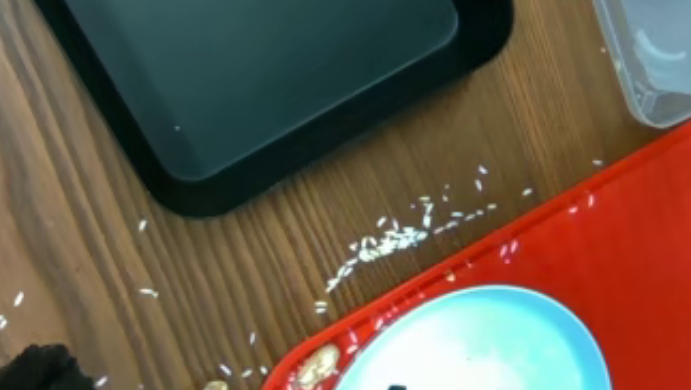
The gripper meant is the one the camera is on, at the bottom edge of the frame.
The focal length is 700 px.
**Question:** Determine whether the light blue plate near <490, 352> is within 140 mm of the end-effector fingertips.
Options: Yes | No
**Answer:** No

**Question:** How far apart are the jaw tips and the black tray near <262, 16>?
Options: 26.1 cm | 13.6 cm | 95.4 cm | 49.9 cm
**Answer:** 26.1 cm

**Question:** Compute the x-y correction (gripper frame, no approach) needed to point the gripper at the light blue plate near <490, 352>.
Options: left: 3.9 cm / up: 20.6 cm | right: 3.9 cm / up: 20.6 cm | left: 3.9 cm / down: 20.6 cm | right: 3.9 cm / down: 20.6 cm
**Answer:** right: 3.9 cm / down: 20.6 cm

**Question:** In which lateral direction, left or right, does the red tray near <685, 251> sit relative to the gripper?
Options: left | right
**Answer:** right

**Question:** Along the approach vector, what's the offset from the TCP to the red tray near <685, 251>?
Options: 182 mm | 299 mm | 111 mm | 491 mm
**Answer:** 299 mm

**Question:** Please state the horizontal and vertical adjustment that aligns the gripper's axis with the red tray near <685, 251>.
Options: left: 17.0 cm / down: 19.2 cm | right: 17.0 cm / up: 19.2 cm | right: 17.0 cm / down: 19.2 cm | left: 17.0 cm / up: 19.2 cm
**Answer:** right: 17.0 cm / down: 19.2 cm

